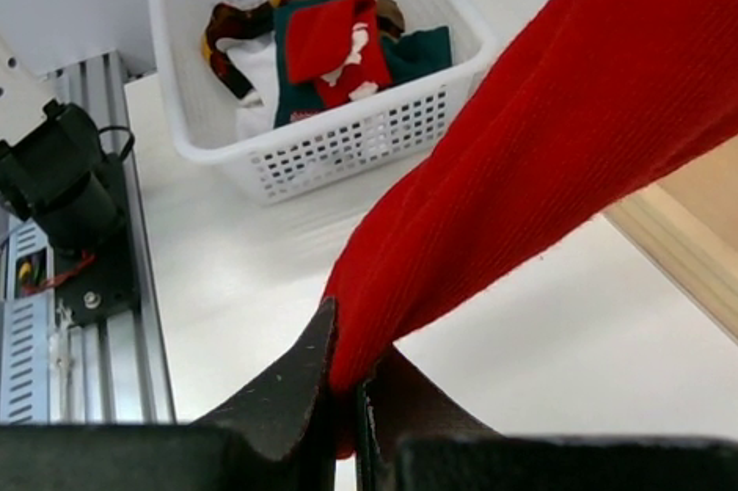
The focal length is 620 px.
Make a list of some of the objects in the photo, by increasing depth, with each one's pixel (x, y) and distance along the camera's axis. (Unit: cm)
- folded clothing: [420, 54], 55.3 cm
- folded clothing: [256, 58], 62.7 cm

